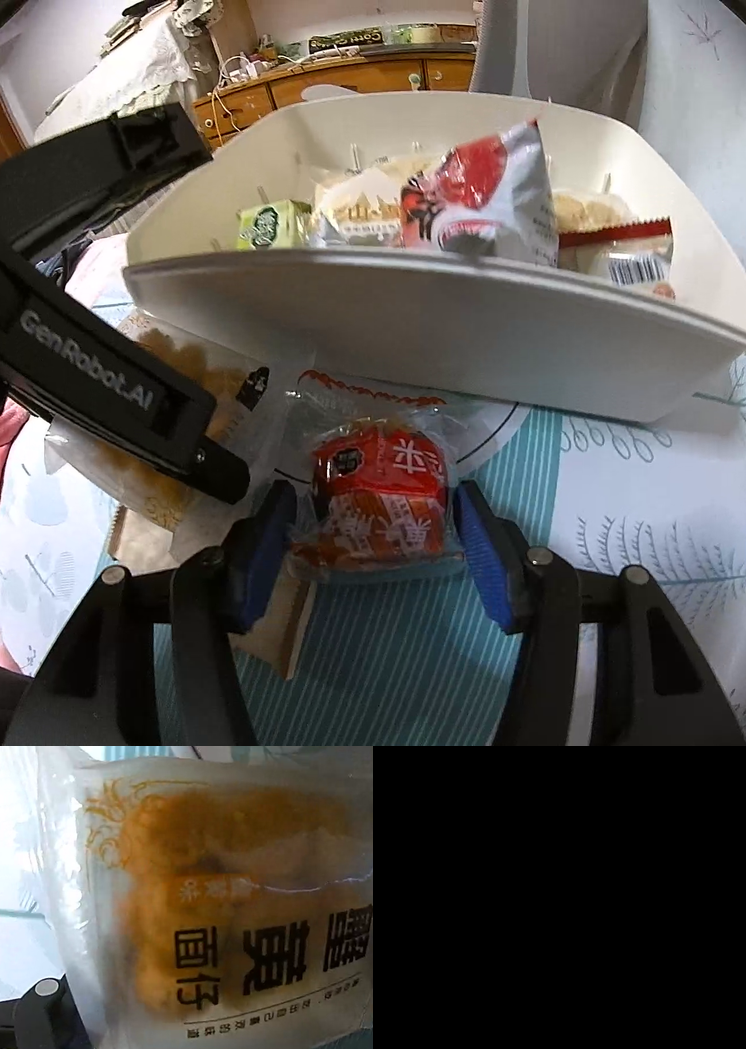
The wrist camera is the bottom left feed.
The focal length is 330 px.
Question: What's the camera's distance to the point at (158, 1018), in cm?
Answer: 7.8 centimeters.

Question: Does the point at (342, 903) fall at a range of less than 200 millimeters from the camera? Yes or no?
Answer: Yes.

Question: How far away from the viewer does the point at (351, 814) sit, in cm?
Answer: 8.3 centimeters.

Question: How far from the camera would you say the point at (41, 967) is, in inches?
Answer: 6.5 inches.

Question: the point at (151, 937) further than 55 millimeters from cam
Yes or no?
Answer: Yes.

